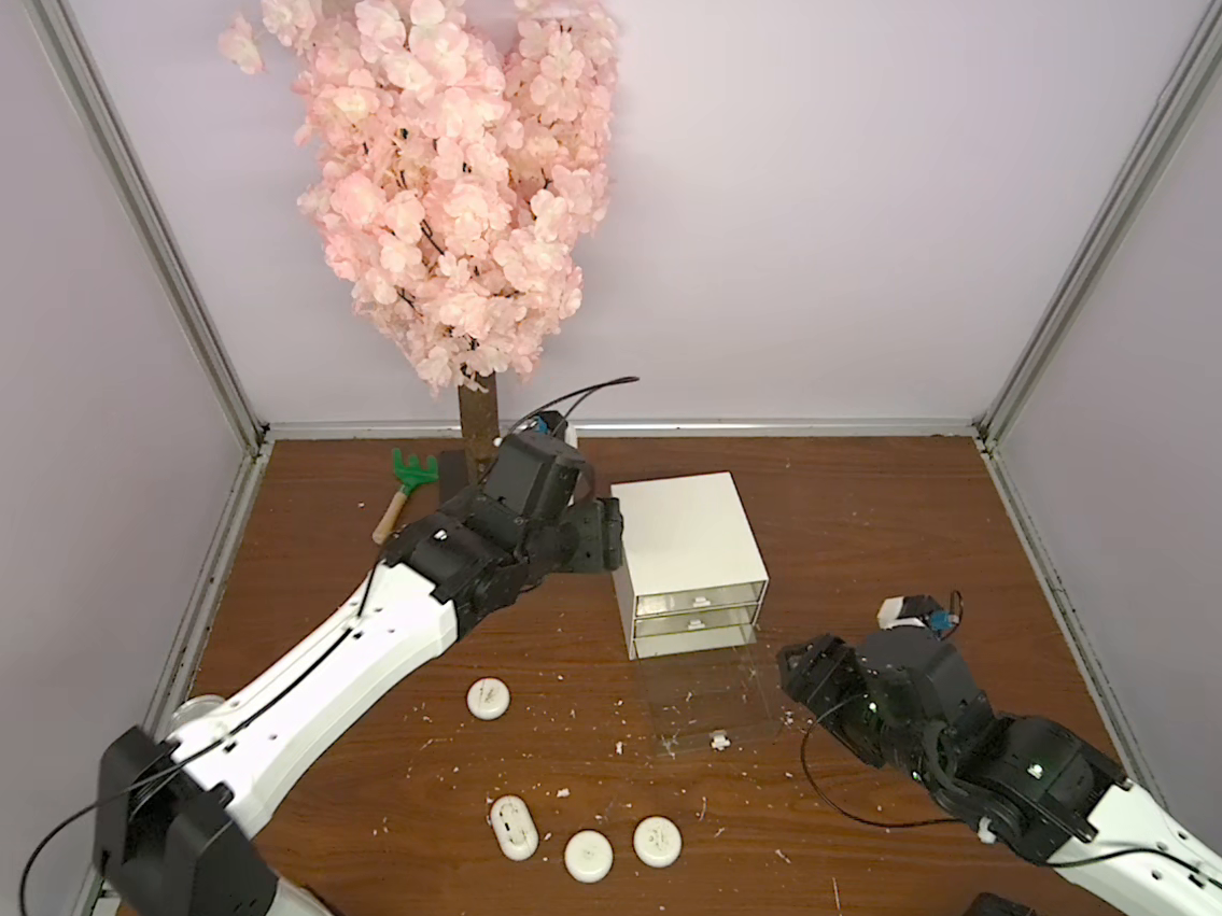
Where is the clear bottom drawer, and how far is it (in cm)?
(694, 705), 93.9 cm
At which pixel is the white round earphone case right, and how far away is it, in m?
(658, 836), 0.820 m
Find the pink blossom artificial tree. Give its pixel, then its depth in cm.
(457, 181), 66.6 cm
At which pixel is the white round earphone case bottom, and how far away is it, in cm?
(589, 855), 81.2 cm
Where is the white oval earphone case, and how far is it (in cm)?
(516, 827), 83.0 cm
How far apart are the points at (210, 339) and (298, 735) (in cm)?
83.4
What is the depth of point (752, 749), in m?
0.902
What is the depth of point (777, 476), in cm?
120.6
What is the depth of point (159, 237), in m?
0.982
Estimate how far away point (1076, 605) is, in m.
1.079
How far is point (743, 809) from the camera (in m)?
0.859
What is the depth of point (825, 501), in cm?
115.2
